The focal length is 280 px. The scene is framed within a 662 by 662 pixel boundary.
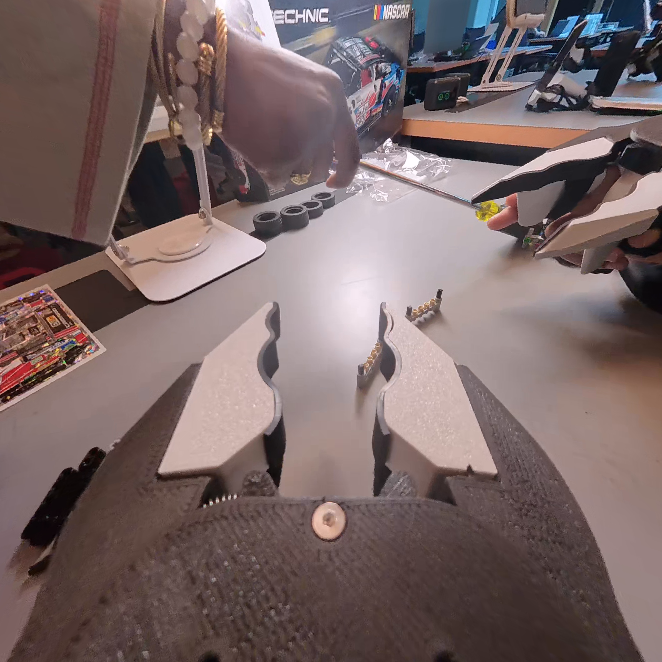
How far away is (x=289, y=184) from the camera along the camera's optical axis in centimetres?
54.0

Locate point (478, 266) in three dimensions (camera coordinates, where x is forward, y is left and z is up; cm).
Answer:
(33.3, -17.7, 7.7)

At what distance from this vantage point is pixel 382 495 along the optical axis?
0.17 m

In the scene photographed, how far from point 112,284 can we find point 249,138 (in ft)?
0.97

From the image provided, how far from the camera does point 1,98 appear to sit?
0.418 ft

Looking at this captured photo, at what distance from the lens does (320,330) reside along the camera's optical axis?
27.6cm

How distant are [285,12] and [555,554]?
62.1 cm

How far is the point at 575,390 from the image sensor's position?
21.0 cm

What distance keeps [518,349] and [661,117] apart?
0.20 meters

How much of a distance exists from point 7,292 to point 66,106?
378mm

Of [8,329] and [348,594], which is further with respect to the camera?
[8,329]

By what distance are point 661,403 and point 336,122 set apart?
1.005 feet

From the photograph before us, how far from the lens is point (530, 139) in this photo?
53.4cm

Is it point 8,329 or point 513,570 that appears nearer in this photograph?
point 513,570

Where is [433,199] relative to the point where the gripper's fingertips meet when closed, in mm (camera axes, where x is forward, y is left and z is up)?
(330, -178, 214)

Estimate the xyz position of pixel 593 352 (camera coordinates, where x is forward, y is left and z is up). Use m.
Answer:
(0.233, -0.220, -0.018)

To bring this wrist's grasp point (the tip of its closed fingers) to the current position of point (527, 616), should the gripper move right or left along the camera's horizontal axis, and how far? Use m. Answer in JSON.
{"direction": "right", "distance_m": 0.028}

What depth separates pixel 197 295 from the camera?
332 mm

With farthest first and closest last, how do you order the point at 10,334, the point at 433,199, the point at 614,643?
the point at 433,199 → the point at 10,334 → the point at 614,643

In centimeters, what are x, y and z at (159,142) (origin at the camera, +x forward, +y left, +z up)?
(142.6, 88.3, 96.9)

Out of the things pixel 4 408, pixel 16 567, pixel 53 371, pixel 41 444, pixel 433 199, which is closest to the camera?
pixel 16 567

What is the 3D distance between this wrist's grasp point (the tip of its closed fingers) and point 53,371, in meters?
0.29

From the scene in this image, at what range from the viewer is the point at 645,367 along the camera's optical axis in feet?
0.72

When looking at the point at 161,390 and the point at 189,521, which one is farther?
the point at 161,390

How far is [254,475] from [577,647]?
0.06 meters

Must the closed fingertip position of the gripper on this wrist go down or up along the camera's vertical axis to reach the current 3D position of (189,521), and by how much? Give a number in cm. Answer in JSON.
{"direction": "down", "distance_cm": 4.9}

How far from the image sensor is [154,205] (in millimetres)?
1687
